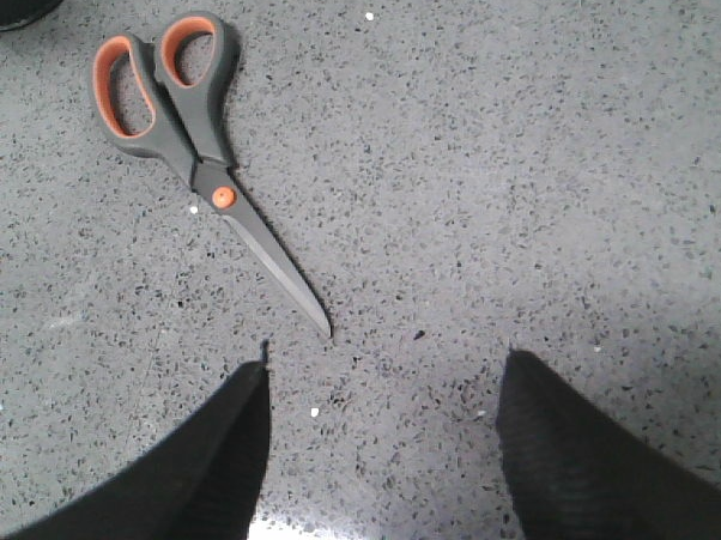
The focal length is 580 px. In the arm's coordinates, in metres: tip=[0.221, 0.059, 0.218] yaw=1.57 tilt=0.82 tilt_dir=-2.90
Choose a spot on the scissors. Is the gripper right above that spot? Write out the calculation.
Scissors: pixel (185, 135)
Going straight down, the gripper lands at: (466, 446)
Gap right in the picture: about -0.118 m
Gap up in the picture: about 0.145 m
Picture right, in the arm's axes = (cos(yaw), sin(yaw)) = (cos(1.57), sin(1.57)) = (0.001, 1.000)
Picture up, in the arm's axes = (-sin(yaw), cos(yaw)) = (-1.000, 0.001)
Move = gap right * picture right + gap up * picture up = -0.118 * (0.001, 1.000) + 0.145 * (-1.000, 0.001) = (-0.145, -0.118) m
Goal = tip + move = (0.221, 0.059) + (-0.145, -0.118) = (0.076, -0.059) m
Distance to move = sqrt((-0.145)^2 + (-0.118)^2) = 0.187 m
Lined up (within 0.02 m)? 0.187 >= 0.02, so no
